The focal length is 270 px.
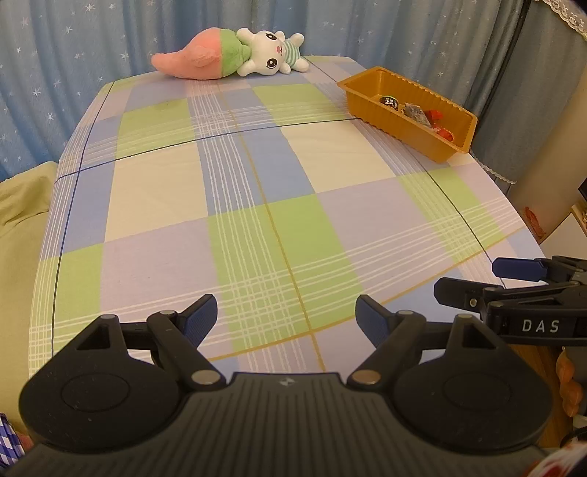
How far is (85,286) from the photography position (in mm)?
262

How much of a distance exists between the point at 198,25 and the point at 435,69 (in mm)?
1082

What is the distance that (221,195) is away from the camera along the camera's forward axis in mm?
361

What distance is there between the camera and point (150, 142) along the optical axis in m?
0.42

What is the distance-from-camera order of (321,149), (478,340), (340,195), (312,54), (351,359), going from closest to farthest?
(478,340)
(351,359)
(340,195)
(321,149)
(312,54)

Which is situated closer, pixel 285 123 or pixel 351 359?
pixel 351 359

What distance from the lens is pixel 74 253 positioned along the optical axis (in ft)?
0.94

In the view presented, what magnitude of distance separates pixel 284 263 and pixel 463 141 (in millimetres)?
410

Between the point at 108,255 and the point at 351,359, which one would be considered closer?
the point at 351,359

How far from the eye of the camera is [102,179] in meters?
0.36

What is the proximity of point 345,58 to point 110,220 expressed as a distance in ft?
2.73

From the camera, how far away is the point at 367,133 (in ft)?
1.58

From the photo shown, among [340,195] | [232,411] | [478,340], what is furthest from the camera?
[340,195]

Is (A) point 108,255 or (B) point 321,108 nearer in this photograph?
(A) point 108,255

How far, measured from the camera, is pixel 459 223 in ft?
1.19

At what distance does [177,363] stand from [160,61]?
2.369ft

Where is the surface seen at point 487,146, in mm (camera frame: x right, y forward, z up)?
(1042, 1087, 448)

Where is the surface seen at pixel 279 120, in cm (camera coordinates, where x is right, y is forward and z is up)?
(-1.3, 48.0, 20.9)

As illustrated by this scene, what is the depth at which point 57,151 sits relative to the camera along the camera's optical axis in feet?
2.29

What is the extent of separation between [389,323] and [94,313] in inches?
11.92

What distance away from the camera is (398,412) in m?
0.05

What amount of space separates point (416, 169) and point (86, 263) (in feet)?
1.72

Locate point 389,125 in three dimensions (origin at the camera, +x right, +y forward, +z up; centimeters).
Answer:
(19.3, 46.0, 20.1)
